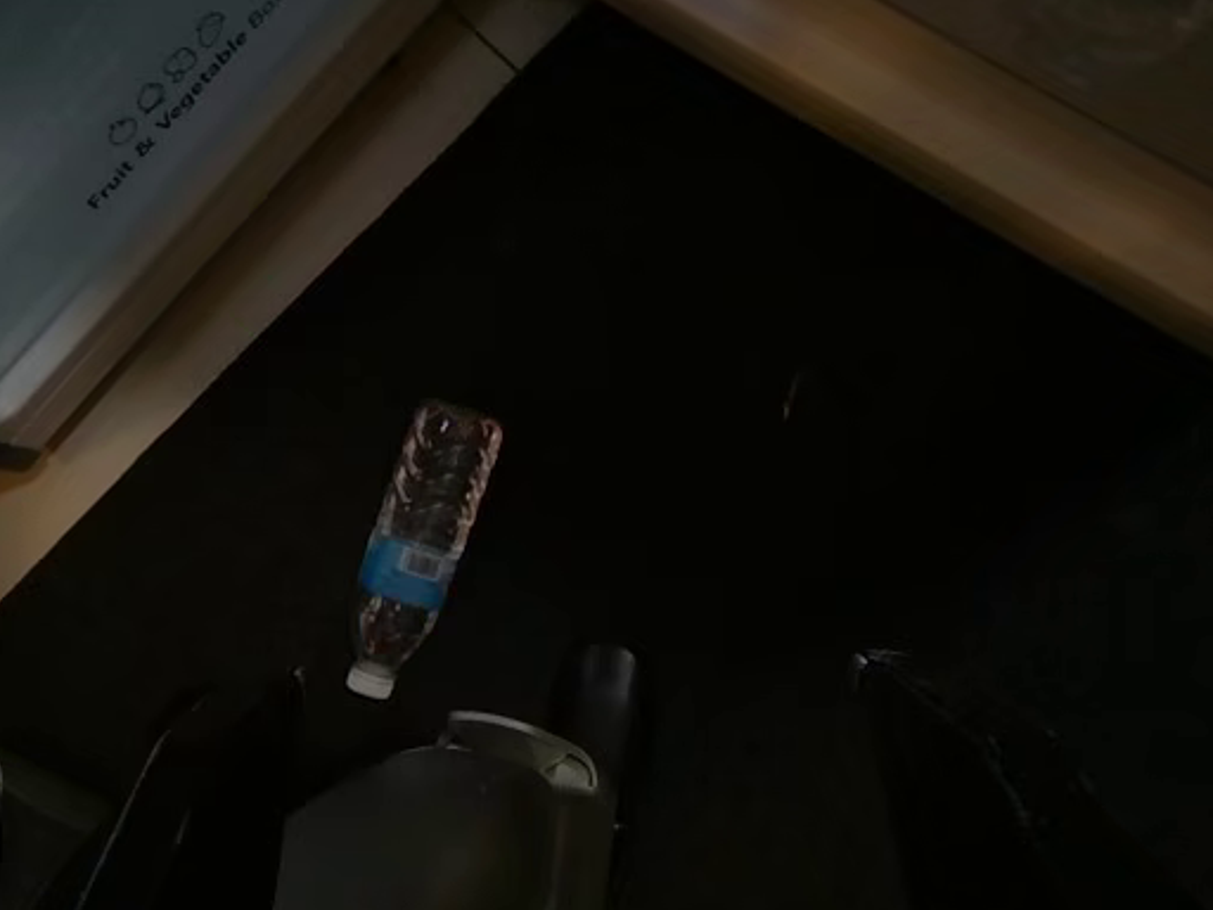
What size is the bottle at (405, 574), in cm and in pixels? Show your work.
Physical size ≈ 20.2 cm
Opposite edges: (364, 694), (464, 408)
Apparent size = √((464 - 364)² + (694 - 408)²) = 303 px
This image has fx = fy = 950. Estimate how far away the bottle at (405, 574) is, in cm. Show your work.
Distance = focal length · physical size / apparent size = 950 · 20.2 / 303 = 63.3 cm
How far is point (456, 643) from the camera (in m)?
0.643
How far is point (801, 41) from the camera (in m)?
0.526
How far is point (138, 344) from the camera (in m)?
0.688
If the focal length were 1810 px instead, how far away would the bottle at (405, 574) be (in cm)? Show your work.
Distance = focal length · physical size / apparent size = 1810 · 20.2 / 303 = 120.7 cm
